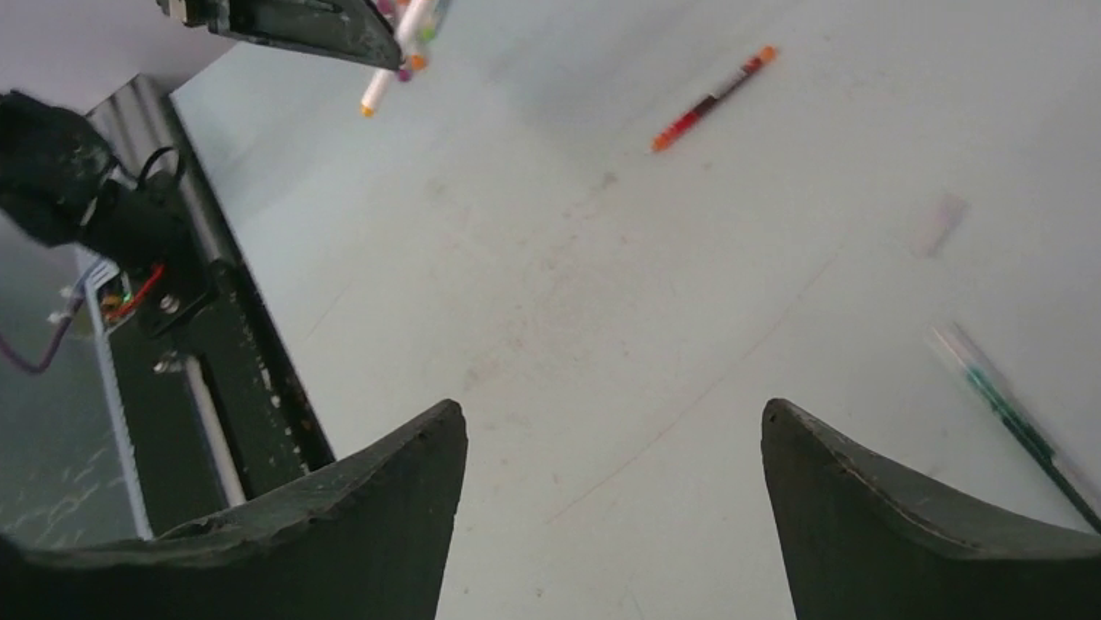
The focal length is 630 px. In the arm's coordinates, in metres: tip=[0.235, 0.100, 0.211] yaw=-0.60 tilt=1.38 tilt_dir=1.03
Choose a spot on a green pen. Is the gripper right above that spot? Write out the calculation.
Green pen: pixel (957, 351)
Spot straight below the gripper: (725, 551)
Error right in the image: about 0.133 m
Error up in the image: about 0.095 m
Image right, in the arm's axes = (cos(yaw), sin(yaw)) = (cos(-0.60), sin(-0.60)) = (0.825, -0.565)
Image up, in the arm's axes = (-sin(yaw), cos(yaw)) = (0.565, 0.825)
Move = error right * image right + error up * image up = 0.133 * (0.825, -0.565) + 0.095 * (0.565, 0.825) = (0.163, 0.003) m
Goal = tip + move = (0.235, 0.100) + (0.163, 0.003) = (0.398, 0.103) m
Length of the move = sqrt(0.163^2 + 0.003^2) = 0.163 m
Lined up (within 0.02 m)? 0.163 >= 0.02, so no
